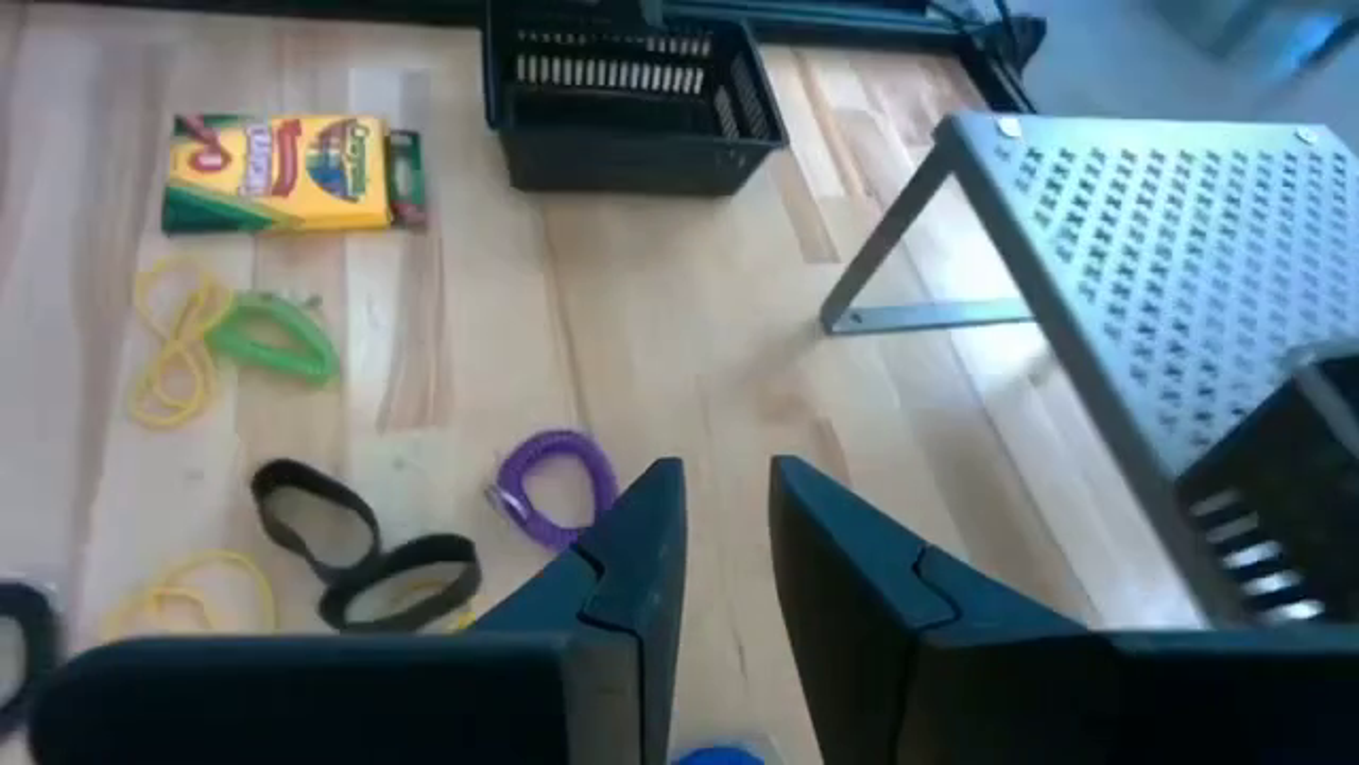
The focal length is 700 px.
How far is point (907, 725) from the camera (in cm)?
6.1
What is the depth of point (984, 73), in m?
0.528
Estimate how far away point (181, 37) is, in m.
0.381
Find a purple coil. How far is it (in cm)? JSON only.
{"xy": [548, 445], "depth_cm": 29.7}
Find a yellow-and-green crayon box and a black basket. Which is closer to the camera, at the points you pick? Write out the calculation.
Yellow-and-green crayon box: pixel (270, 173), depth ≈ 33.4 cm
Black basket: pixel (629, 109), depth ≈ 43.1 cm
Comparison: 33.4 < 43.1
Closer to the camera: yellow-and-green crayon box
